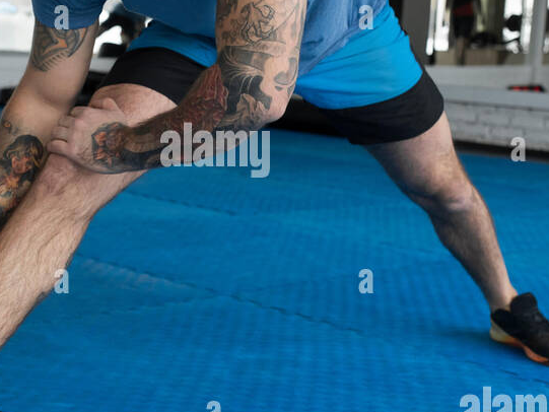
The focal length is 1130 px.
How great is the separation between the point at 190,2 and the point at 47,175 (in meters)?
0.43

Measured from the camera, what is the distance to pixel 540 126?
24.8 feet

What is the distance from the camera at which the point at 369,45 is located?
2.43m

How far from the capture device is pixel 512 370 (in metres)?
2.76

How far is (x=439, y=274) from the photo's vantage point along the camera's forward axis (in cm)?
380

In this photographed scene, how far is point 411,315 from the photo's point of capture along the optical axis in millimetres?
3250

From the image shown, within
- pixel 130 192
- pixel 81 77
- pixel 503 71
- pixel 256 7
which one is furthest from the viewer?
pixel 503 71

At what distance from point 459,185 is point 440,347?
0.47m

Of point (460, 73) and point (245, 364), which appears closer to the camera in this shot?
point (245, 364)

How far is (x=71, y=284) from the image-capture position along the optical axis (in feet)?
11.4

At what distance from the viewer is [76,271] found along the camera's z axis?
365 cm

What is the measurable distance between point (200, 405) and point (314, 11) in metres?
0.88

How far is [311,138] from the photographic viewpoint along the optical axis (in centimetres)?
828

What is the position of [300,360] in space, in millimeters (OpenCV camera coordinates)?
(64, 381, 2789)

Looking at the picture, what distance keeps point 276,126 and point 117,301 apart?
5753 mm

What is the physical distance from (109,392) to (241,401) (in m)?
0.29

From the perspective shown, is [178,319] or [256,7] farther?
[178,319]

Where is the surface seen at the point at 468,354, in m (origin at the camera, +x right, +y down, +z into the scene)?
(0.49, 0.38, 2.89)

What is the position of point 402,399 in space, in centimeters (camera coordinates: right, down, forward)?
(28, 43, 254)

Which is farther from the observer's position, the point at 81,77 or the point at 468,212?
the point at 468,212

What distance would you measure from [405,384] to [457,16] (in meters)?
5.62

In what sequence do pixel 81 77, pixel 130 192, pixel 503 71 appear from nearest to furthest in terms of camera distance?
pixel 81 77 → pixel 130 192 → pixel 503 71

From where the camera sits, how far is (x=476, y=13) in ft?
25.8
